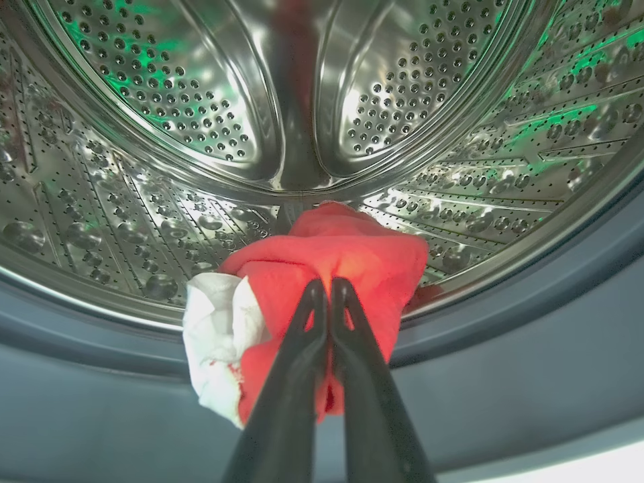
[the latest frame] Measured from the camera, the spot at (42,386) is 0.150 metres away.
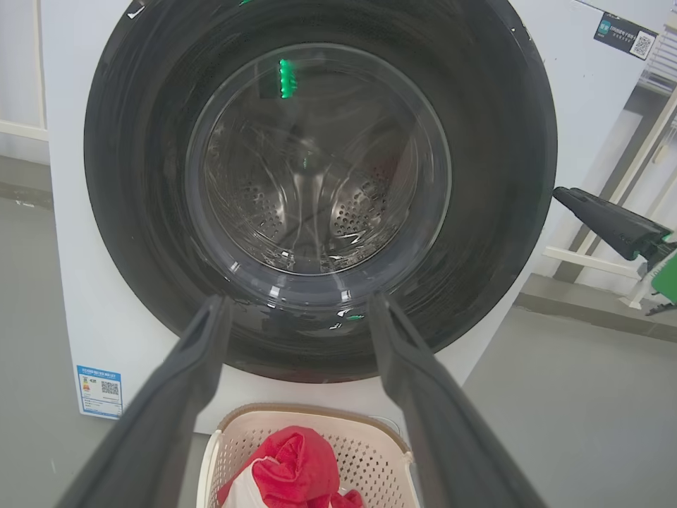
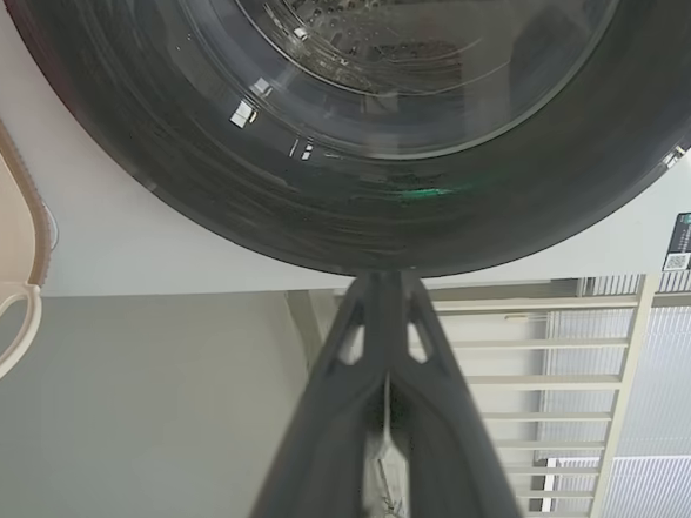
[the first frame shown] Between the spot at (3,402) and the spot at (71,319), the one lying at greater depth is the spot at (71,319).
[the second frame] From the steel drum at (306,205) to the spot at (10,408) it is 0.618 metres.
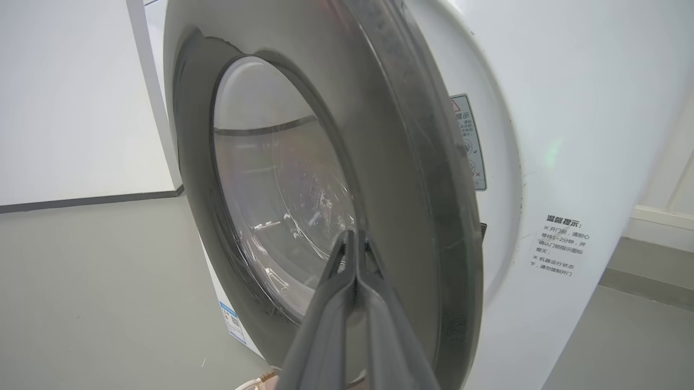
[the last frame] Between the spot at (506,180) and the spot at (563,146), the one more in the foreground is the spot at (563,146).
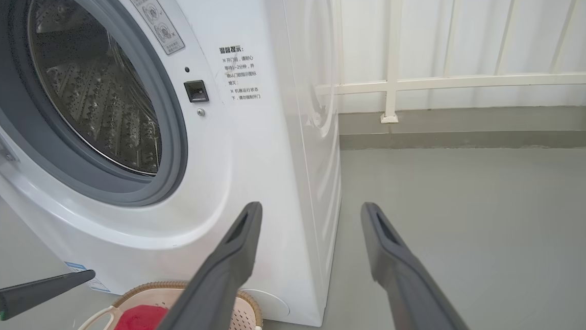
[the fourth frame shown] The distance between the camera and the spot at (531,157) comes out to 0.207 metres.
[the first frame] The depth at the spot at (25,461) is 0.125 metres.
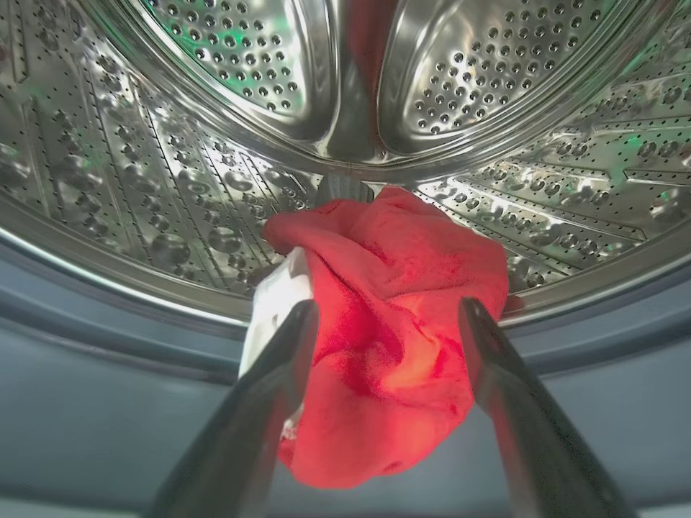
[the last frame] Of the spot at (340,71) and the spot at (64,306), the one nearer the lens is the spot at (64,306).
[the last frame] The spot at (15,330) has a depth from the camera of 0.146 metres.
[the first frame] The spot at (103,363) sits 0.172 metres from the camera.
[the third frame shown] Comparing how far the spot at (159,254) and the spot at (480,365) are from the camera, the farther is the spot at (480,365).
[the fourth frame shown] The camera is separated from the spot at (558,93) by 0.176 metres.
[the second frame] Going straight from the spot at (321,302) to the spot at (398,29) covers 0.319 metres.
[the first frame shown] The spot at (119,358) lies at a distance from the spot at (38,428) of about 0.046 metres.
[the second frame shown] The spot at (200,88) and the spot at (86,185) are 0.176 metres apart.
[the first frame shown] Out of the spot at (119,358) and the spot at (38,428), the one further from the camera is the spot at (119,358).
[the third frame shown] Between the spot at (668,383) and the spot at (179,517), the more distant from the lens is the spot at (668,383).
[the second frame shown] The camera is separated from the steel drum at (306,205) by 0.451 metres.
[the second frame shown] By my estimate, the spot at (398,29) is 0.313 metres from the camera.
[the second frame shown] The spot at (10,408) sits 0.504 metres from the camera.
